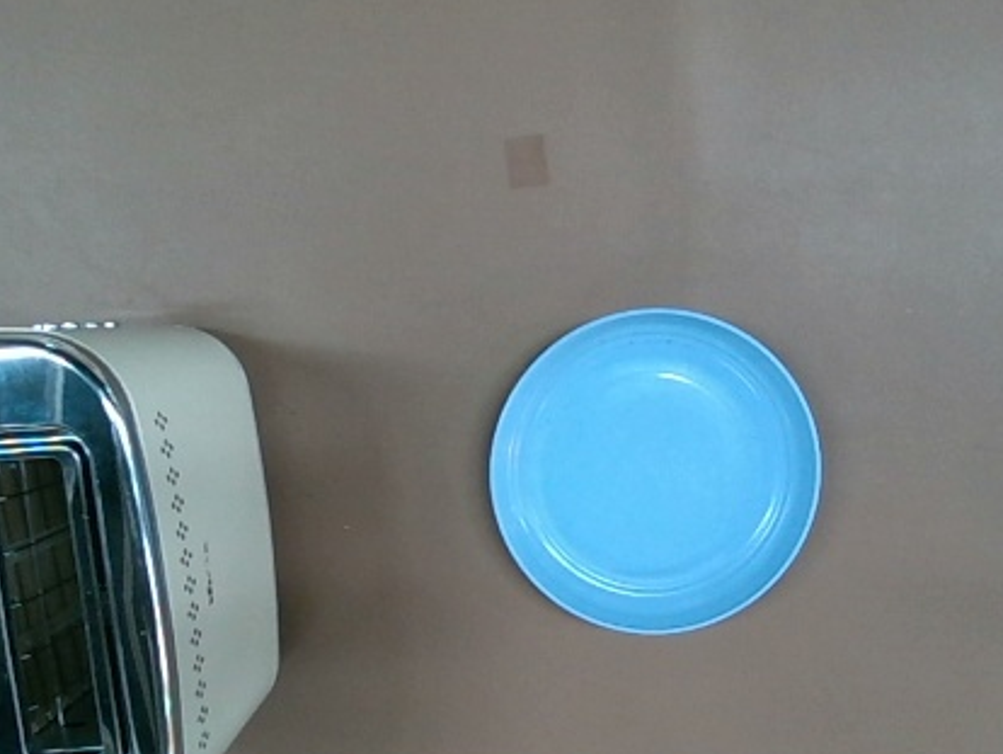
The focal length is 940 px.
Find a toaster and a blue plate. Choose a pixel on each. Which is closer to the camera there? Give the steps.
Toaster: pixel (88, 452), depth ≈ 40.3 cm
Blue plate: pixel (660, 459), depth ≈ 58.0 cm
Comparison: 40.3 < 58.0
Answer: toaster
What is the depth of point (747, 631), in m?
0.603
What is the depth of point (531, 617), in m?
0.602
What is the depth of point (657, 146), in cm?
55.8
